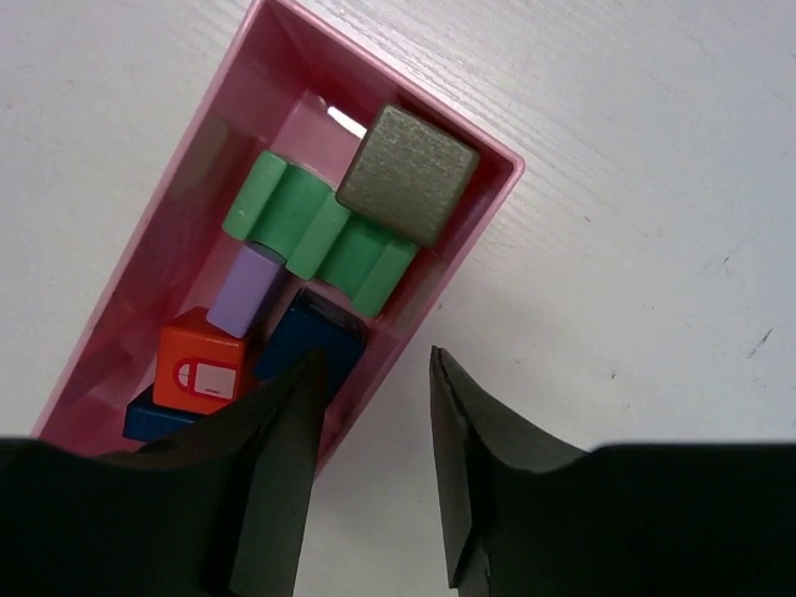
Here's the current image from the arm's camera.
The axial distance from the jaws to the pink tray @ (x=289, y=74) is 7 centimeters.
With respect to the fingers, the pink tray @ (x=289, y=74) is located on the left.
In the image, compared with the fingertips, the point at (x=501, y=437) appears lower.
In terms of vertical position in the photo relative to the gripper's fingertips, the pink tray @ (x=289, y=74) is further up.
